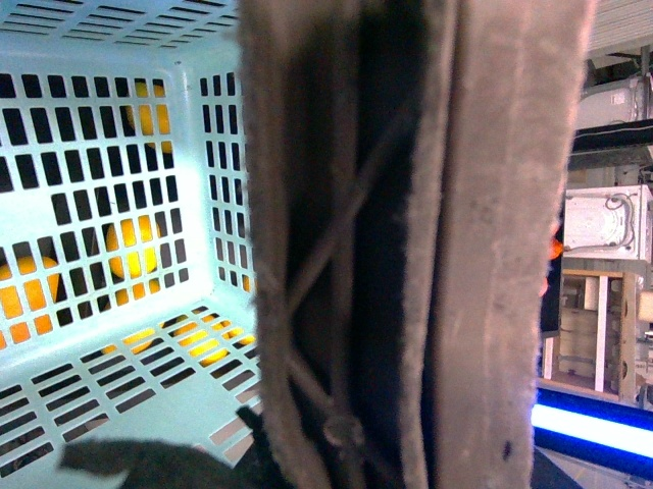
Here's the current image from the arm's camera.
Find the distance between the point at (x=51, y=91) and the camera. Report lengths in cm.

25.7 cm

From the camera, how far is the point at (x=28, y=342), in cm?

28.1 cm

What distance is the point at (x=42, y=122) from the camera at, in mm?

257 mm

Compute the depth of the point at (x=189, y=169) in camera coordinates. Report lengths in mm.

329 mm

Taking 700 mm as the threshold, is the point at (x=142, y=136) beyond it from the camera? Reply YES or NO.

NO

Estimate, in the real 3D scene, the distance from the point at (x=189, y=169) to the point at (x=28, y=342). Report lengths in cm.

16.9 cm

